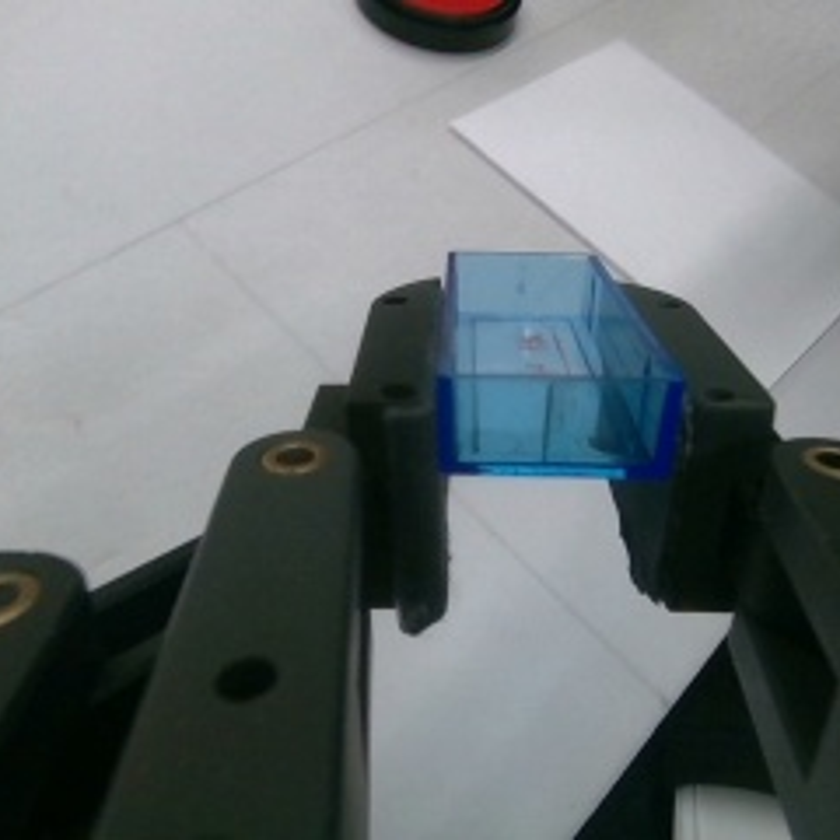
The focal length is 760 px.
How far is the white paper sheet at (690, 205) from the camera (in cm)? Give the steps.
True size ≈ 14.5 cm
Opposite edges: (537, 85), (835, 318)
Apparent size = √((835 − 537)² + (318 − 85)²) = 378 px
Distance = focal length × true size / apparent size = 760 × 14.5 / 378 = 29.2 cm
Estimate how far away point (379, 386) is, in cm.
8.7
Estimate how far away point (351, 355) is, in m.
0.22
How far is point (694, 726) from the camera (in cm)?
20.1
